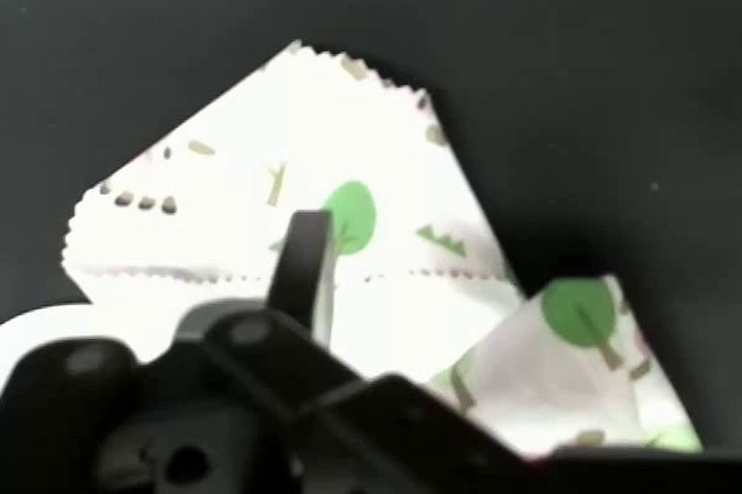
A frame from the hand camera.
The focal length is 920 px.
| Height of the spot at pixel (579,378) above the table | 3.0 cm |
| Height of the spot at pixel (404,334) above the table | 2.0 cm |
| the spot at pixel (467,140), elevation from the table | 0.0 cm |
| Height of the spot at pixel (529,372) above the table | 3.0 cm |
